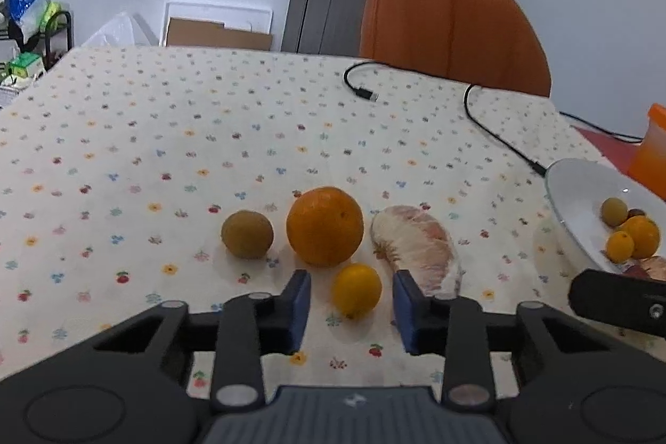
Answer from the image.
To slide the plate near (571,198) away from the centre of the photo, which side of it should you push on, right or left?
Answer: left
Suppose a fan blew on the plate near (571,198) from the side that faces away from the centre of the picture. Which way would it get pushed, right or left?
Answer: left
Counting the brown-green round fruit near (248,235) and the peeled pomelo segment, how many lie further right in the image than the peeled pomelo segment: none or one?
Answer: none
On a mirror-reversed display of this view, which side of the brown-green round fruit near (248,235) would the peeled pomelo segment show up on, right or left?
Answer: left
